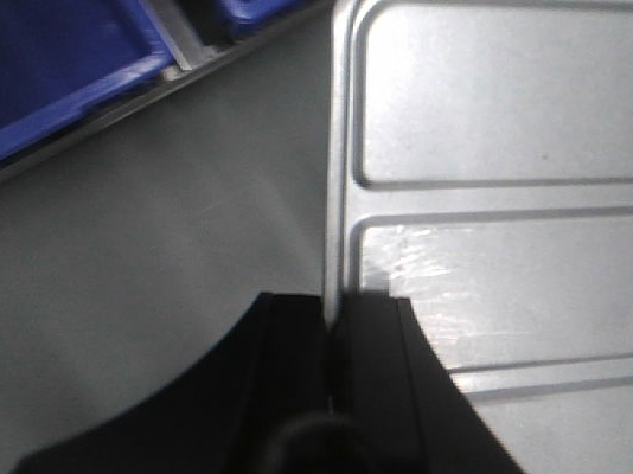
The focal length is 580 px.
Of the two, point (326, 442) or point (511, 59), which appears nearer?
point (326, 442)

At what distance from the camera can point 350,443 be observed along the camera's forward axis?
69 mm

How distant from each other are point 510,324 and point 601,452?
0.047 metres

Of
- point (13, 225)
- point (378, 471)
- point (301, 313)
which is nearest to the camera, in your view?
point (378, 471)

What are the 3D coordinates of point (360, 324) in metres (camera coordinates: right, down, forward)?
(0.008, 0.015, 0.103)

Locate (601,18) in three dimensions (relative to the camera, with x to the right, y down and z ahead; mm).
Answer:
(66, -50, 133)

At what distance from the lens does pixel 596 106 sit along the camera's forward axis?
0.451 feet

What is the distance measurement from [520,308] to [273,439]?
9.0 centimetres

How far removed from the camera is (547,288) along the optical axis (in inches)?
5.74

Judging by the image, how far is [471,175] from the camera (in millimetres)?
135

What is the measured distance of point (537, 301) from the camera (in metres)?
0.146

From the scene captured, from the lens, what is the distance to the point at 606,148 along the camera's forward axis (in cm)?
14.0

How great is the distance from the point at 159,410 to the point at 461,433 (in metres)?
0.037

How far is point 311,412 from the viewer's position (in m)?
0.084

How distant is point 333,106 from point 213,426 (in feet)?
0.253

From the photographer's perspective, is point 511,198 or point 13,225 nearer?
point 511,198

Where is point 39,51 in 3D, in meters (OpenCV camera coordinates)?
(-0.383, -0.257, 0.808)

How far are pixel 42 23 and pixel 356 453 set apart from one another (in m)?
0.879

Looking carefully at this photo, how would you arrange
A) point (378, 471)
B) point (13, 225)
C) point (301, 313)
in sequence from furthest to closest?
1. point (13, 225)
2. point (301, 313)
3. point (378, 471)

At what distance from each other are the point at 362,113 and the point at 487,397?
0.078 metres

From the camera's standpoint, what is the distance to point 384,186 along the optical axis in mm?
132

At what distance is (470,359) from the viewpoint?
147 millimetres
